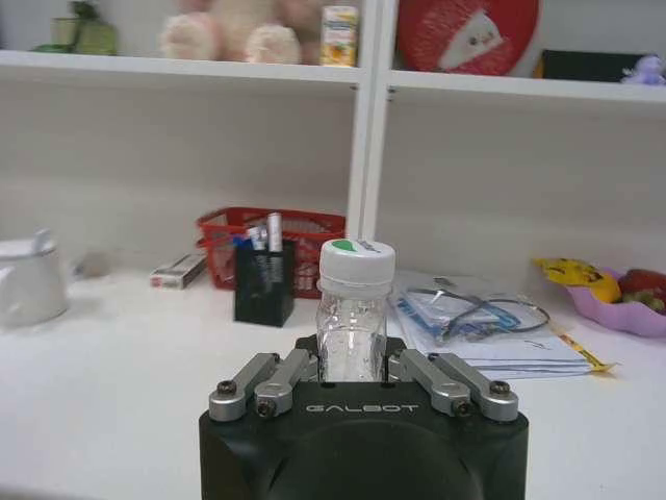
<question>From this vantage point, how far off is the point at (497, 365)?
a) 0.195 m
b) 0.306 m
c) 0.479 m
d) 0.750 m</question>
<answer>c</answer>
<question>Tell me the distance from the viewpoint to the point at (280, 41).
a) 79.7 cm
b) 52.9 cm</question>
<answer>b</answer>
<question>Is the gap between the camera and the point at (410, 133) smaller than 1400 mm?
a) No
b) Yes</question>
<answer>b</answer>
